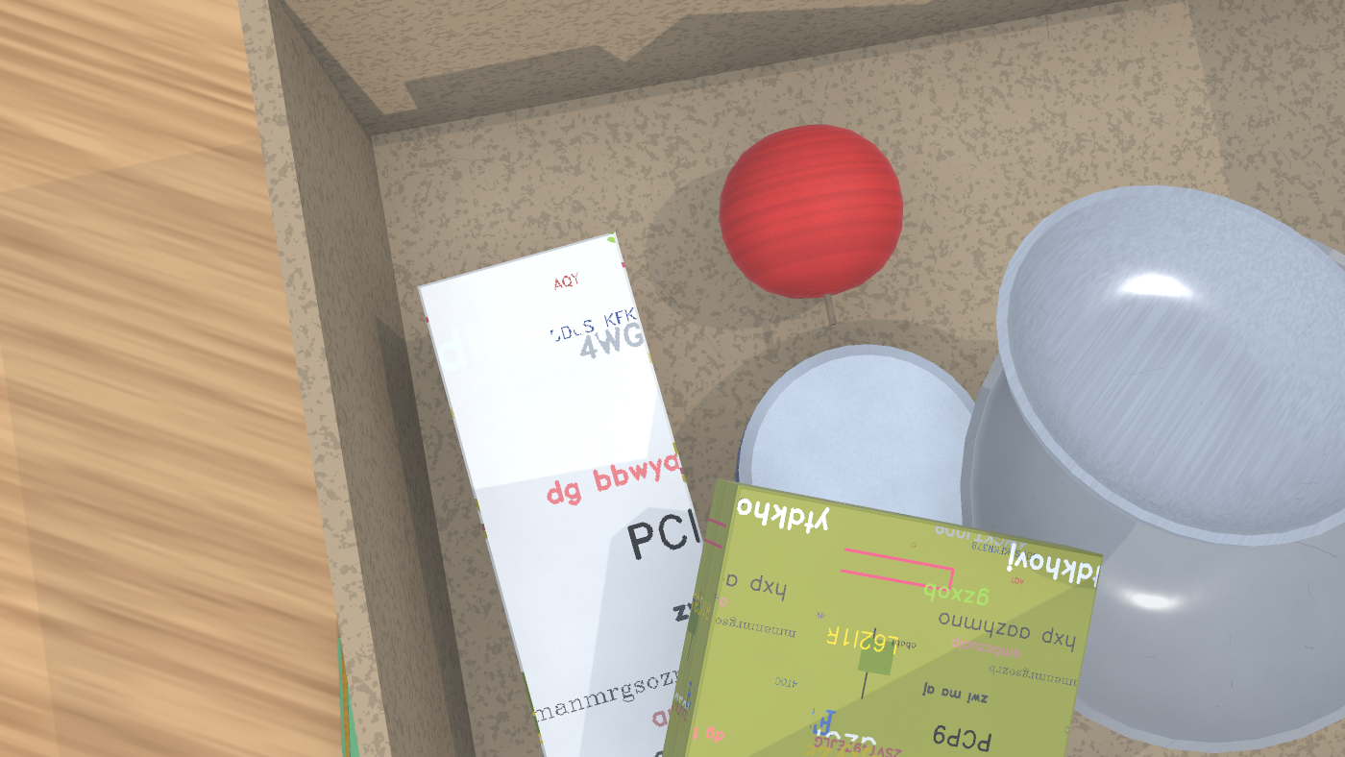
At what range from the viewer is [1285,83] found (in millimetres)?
634

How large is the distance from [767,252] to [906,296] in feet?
0.24

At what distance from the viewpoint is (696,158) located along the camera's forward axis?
0.63 meters

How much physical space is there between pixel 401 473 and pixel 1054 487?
20.3 cm

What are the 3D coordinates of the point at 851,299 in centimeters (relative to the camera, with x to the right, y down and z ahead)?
(6.3, -2.8, 62.6)

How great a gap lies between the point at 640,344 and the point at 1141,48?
23.2 cm

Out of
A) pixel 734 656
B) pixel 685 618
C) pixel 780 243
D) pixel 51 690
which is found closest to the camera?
pixel 734 656

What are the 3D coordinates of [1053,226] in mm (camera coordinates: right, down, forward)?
(106, -42, 499)

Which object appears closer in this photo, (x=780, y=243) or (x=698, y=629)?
(x=698, y=629)

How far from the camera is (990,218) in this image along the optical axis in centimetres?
62.9

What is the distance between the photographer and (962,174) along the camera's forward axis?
63.1cm

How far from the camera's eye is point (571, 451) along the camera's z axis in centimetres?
52.7

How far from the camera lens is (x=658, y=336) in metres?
0.62

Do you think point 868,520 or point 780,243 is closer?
point 868,520

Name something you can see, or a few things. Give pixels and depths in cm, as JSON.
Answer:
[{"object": "bowl", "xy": [1183, 362], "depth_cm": 50.7}]

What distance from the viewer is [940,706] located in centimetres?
48.6

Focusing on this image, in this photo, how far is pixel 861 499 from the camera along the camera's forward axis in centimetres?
58.3

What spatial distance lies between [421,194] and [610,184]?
6.7cm
